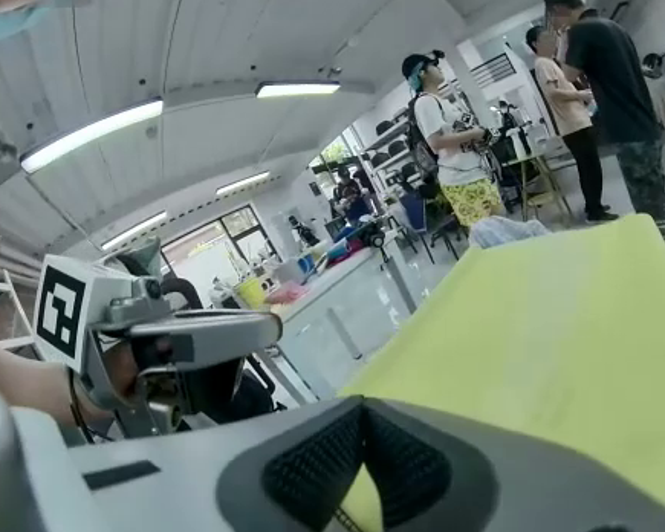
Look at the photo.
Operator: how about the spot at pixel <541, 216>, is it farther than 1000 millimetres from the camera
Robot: Yes
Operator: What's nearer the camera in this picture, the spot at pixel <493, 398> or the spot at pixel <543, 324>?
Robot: The spot at pixel <493, 398>
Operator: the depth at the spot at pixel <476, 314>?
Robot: Approx. 336 millimetres
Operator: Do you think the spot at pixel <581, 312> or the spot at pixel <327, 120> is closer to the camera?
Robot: The spot at pixel <581, 312>
